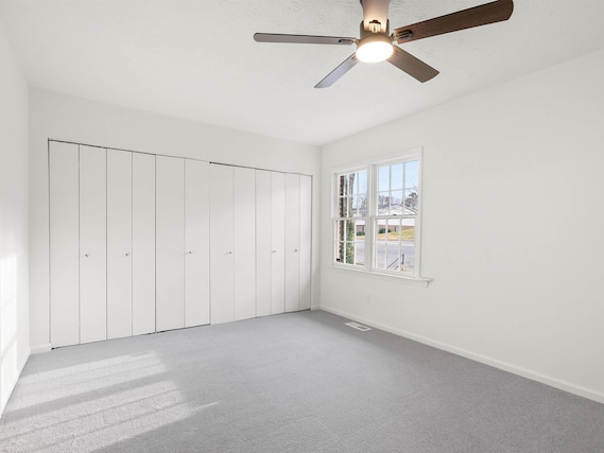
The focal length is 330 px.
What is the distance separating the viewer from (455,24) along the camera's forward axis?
5.77ft

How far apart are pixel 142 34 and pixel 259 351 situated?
3.03 metres

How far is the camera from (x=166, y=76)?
10.4 ft

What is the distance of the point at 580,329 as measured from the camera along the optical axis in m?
2.65

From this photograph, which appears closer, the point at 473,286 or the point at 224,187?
the point at 473,286

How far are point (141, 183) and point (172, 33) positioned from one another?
2.10m

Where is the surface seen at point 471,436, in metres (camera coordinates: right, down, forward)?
(1.07, 1.33, 2.07)

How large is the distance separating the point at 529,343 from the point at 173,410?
3.02m

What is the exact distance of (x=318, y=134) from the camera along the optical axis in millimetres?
4871

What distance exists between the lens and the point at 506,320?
3102 millimetres

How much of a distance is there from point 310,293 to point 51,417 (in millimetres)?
3689

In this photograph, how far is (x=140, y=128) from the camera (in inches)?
161

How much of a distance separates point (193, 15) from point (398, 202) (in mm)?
3043

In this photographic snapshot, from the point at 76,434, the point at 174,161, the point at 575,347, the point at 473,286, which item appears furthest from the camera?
the point at 174,161

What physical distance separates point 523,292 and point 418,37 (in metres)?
2.42

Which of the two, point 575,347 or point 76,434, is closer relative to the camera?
point 76,434

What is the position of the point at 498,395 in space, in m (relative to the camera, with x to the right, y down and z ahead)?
(1.56, 1.34, 2.61)

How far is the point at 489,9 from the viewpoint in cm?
161

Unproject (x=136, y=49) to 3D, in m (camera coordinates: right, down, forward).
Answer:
(-1.32, -1.42, 2.69)

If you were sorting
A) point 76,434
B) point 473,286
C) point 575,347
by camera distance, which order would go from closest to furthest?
point 76,434 → point 575,347 → point 473,286

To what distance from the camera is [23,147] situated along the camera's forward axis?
3242 mm

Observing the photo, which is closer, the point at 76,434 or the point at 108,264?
the point at 76,434

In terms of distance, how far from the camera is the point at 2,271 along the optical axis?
2.42 meters
